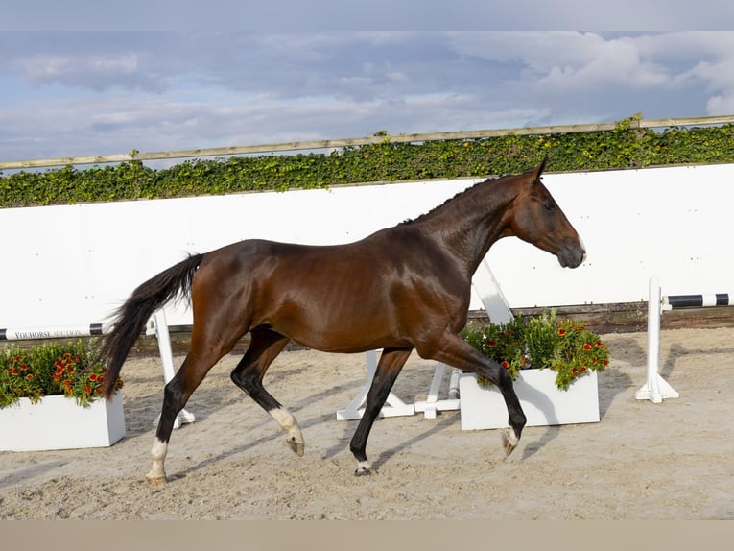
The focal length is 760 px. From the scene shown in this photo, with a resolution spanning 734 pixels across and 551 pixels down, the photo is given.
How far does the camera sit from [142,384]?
9.21 metres

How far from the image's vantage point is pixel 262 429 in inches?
265

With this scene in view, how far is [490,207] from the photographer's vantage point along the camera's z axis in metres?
5.30

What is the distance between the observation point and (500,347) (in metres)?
6.35

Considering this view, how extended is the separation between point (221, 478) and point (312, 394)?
9.34 ft

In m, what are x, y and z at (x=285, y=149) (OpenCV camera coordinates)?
(-1.15, -1.78, 10.66)

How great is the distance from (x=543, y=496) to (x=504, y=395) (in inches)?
29.2

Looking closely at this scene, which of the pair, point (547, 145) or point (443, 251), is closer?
point (443, 251)

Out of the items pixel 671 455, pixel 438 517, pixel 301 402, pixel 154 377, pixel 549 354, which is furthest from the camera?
pixel 154 377

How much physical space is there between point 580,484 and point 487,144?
22.2ft

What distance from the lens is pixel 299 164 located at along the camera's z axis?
10712 millimetres

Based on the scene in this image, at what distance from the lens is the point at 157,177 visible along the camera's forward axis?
1088cm

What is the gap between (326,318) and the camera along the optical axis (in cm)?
514

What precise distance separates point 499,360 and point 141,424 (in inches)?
136

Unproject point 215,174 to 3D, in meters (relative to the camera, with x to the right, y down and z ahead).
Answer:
(-2.17, -1.45, 10.84)

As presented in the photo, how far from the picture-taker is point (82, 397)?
6373 mm

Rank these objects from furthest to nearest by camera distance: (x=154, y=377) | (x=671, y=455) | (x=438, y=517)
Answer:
(x=154, y=377)
(x=671, y=455)
(x=438, y=517)

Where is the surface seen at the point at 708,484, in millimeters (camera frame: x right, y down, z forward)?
(2054, 1255, 4546)

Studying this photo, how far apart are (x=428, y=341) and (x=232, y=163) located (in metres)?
6.53

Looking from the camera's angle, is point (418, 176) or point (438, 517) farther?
point (418, 176)

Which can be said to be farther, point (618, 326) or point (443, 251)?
point (618, 326)

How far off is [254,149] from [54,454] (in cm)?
555

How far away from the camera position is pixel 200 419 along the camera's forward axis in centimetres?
728
